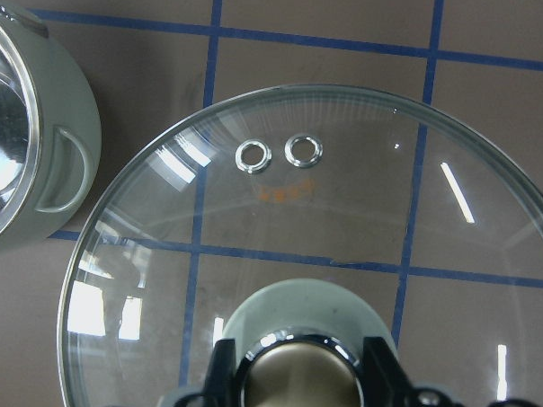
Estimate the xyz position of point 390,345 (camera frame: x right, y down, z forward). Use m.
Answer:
(0.046, 0.055, 0.160)

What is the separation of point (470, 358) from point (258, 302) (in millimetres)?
370

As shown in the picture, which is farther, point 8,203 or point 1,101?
point 1,101

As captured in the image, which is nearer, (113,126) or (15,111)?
(15,111)

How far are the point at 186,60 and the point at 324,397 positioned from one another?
1.309 ft

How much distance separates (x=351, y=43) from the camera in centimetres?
44.6

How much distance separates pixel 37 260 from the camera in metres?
0.47

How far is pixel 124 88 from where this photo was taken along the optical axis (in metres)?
0.45

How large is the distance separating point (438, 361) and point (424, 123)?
14.27 inches

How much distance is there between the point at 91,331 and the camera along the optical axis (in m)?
0.22

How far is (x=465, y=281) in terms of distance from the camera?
0.44 metres

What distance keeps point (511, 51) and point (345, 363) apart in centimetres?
44.9

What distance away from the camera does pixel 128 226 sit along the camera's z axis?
0.22 m

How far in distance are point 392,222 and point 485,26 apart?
0.789 ft

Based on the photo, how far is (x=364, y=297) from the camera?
1.519 ft

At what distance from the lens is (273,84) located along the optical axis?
1.478ft

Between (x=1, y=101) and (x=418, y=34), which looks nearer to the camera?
(x=1, y=101)

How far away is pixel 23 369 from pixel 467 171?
1.701 feet

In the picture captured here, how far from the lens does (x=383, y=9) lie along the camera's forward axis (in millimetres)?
444

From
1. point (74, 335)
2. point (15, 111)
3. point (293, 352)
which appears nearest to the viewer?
point (293, 352)

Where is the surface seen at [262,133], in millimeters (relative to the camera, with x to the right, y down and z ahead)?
(-5, -36, 214)

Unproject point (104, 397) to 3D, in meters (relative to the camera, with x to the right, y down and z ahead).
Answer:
(-0.087, 0.102, 0.216)

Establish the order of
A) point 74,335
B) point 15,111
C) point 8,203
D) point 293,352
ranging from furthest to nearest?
point 15,111
point 8,203
point 74,335
point 293,352
